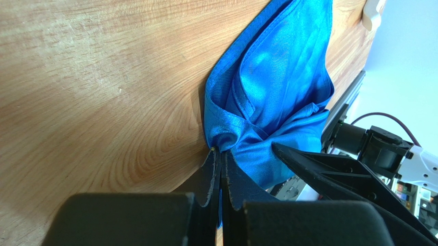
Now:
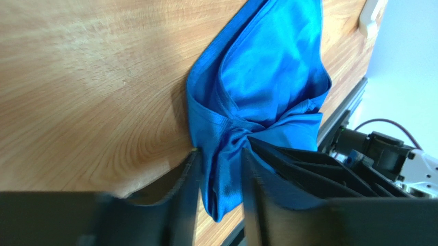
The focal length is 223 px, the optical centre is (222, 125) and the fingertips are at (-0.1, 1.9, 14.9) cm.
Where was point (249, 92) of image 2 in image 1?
[261, 95]
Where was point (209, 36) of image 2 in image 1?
[215, 32]
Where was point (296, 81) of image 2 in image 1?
[302, 86]
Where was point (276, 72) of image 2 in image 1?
[285, 76]
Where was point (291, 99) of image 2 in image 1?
[295, 104]
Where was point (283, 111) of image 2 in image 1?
[287, 116]
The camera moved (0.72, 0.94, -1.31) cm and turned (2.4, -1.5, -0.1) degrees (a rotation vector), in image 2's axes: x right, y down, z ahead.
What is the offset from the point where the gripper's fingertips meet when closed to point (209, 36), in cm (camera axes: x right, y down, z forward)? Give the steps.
In image 1: (215, 32)
Lens distortion: small
With the camera's turn undone = (215, 32) rotated by (-2.4, 1.5, 0.1) degrees = (221, 43)
Shift in x = 221 - 209 = 12 px
Pixels from centre = 221 - 222 = -1 px
Depth = (focal length * move right - pixels from centre * move ahead) / shift = (223 * 0.72 - (-1) * (-1.31)) / 12 = (160.56 - 1.31) / 12 = 159.25 / 12 = 13.3 cm
Right of the camera = (x - centre x) * depth / focal length = (209 - 222) * 13.3 / 223 = -0.8 cm
Down from the camera = (y - centre y) * depth / focal length = (36 - 125) * 13.3 / 223 = -5.3 cm
Offset = (right, down, depth) - fingertips = (-0.8, -5.3, 13.3) - (-0.1, 1.9, 14.9) = (-0.7, -7.2, -1.6) cm
If I closed now, would that point be between the fingertips? no
